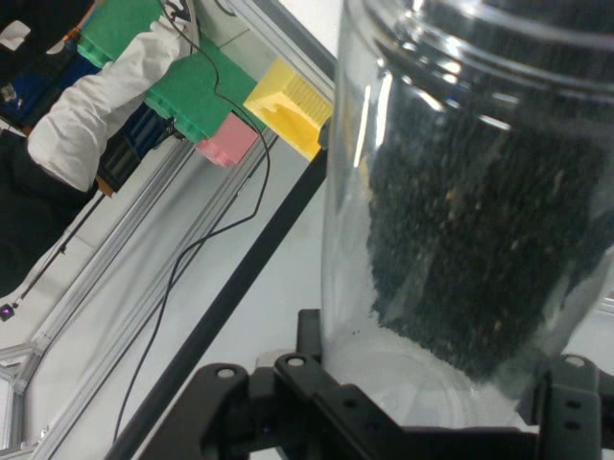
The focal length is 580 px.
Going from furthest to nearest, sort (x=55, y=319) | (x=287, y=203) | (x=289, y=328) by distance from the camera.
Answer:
(x=55, y=319) → (x=289, y=328) → (x=287, y=203)

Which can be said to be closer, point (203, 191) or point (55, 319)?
point (203, 191)

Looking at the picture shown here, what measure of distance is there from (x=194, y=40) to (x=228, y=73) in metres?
0.19

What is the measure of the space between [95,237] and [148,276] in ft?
4.26

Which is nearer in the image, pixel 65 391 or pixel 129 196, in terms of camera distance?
pixel 65 391

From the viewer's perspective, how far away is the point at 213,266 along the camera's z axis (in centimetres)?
201.0

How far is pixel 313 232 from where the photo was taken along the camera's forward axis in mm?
1546

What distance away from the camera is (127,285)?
2587mm

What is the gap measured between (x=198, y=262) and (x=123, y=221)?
4.063 feet

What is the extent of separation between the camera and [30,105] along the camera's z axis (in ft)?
8.06

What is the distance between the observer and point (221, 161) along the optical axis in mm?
2314

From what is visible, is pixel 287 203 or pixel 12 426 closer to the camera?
pixel 287 203

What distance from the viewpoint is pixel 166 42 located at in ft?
6.53

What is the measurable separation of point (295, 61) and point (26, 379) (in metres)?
3.20

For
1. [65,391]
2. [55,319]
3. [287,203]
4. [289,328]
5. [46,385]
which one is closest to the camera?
[287,203]

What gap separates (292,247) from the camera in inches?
62.53

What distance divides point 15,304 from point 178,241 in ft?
5.67

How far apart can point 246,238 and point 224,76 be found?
0.71 m

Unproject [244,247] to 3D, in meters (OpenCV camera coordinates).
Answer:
(-0.208, 0.059, 1.901)

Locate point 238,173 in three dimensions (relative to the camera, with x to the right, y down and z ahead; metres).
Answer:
(-0.273, -0.221, 2.292)

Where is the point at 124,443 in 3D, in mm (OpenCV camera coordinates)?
(-156, 182, 498)

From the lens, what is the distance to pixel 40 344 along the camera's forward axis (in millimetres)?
3403

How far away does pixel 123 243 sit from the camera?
126.35 inches
